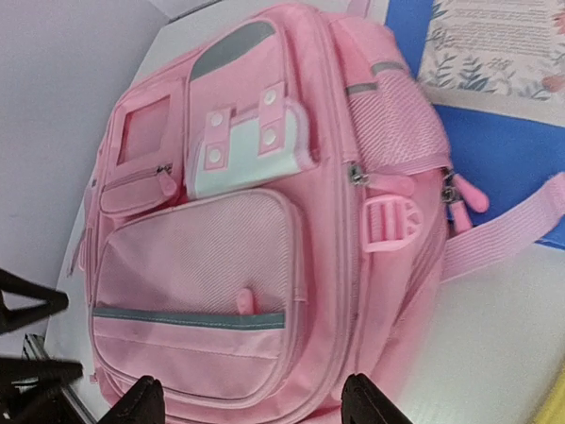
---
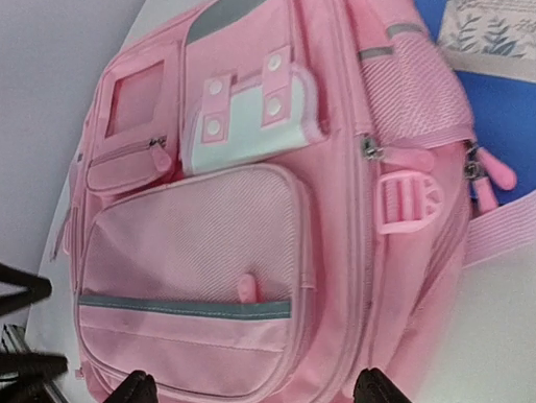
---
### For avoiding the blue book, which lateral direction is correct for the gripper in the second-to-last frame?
left

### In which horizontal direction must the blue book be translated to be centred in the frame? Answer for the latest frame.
left

